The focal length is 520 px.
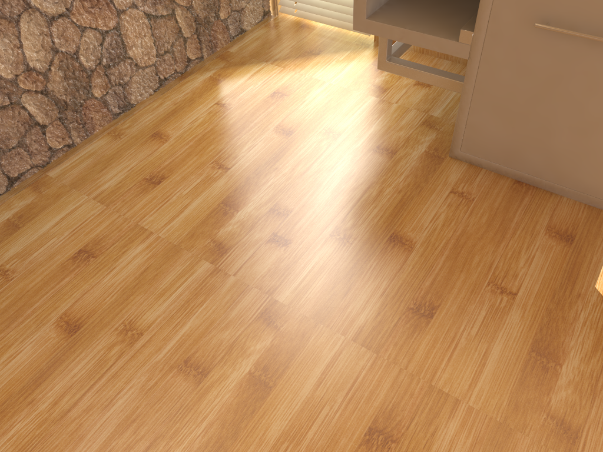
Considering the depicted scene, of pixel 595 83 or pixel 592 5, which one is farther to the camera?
pixel 595 83

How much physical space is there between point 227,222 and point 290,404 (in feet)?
1.73

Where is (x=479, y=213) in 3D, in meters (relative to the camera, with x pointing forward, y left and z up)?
(1.34, -0.46, 0.03)

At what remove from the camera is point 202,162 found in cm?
154

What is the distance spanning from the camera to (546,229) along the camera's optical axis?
1294 mm

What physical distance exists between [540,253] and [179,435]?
90 centimetres

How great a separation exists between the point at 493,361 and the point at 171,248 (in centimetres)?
79

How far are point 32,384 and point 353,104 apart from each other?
1.20m

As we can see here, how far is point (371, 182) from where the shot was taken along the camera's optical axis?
144cm

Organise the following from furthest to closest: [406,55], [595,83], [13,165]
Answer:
[406,55] > [13,165] > [595,83]

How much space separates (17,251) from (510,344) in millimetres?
1195

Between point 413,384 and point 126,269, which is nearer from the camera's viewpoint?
point 413,384

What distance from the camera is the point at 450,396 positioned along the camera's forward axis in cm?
101

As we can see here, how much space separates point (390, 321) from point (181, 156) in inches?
32.1

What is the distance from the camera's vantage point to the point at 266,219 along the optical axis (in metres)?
1.37

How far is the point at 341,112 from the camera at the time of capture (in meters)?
1.68

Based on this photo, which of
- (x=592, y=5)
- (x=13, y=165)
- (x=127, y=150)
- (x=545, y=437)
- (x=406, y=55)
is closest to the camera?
(x=545, y=437)

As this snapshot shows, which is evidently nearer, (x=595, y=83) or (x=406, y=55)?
(x=595, y=83)

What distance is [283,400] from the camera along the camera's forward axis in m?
1.02

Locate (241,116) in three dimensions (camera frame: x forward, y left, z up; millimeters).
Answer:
(1691, 195, 356)

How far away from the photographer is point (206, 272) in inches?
49.4

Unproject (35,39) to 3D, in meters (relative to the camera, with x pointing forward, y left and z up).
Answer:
(1.35, 0.69, 0.48)

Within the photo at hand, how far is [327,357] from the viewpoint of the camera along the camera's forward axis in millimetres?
1082
